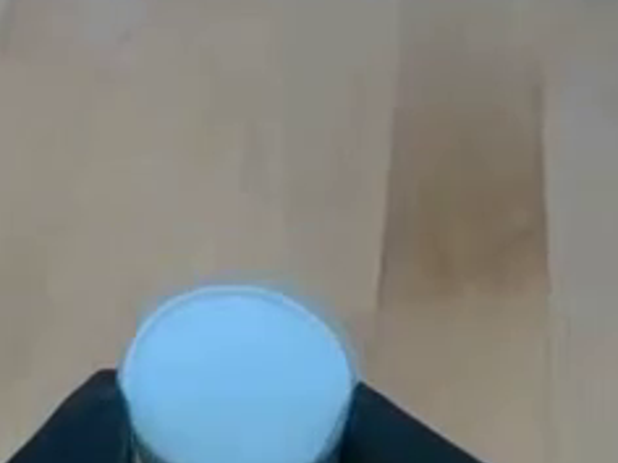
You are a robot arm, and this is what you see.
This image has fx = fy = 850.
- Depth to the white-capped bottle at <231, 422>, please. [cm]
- 9.0 cm
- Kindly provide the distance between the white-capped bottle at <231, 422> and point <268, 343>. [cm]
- 1.1 cm
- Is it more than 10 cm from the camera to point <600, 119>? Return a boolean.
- true
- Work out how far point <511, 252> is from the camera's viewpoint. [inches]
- 10.3 in
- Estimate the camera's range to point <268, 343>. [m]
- 0.097 m
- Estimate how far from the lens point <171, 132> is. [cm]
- 27.2 cm
